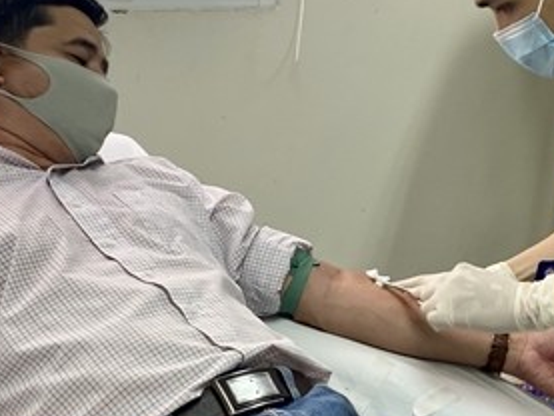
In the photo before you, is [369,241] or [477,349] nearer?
[477,349]

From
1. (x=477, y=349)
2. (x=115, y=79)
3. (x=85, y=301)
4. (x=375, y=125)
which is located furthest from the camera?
(x=375, y=125)

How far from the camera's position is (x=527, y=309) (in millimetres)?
1353

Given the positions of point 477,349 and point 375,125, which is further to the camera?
point 375,125

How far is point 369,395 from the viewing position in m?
1.48

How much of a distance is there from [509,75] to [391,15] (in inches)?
20.9

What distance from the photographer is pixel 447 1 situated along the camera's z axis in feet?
8.52

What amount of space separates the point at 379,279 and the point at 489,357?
217 millimetres

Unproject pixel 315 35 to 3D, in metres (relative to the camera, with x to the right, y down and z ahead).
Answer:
(0.09, -0.40, 2.34)

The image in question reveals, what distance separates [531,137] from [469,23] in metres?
0.49

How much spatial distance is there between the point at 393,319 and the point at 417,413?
19 centimetres

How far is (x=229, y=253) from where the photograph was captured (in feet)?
5.22

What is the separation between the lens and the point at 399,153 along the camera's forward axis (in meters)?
2.64

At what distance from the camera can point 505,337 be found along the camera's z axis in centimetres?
157

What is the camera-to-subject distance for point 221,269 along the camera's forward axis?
4.88 feet

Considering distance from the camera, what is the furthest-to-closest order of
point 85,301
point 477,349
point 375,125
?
point 375,125 > point 477,349 > point 85,301

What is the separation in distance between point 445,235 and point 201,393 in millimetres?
1718

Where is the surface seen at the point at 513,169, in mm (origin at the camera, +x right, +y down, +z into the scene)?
(714, -117, 2984)

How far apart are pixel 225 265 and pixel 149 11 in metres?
0.68

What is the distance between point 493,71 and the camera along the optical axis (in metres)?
2.78

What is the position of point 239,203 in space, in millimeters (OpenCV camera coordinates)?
(-60, -9, 1638)

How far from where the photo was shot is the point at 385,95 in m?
2.54

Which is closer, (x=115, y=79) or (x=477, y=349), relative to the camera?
(x=477, y=349)
